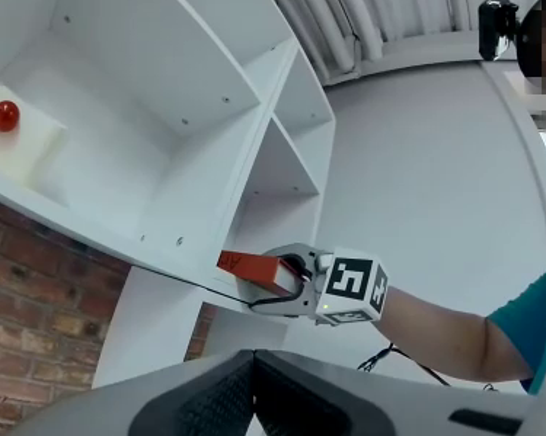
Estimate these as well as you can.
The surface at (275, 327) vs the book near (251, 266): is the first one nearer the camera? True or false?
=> False
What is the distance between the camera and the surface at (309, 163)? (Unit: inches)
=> 26.7
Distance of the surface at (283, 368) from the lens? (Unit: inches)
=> 3.0
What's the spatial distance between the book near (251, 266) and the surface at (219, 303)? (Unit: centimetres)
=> 6.8
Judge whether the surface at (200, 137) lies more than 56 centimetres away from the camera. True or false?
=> False
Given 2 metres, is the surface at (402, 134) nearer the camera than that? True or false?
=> True
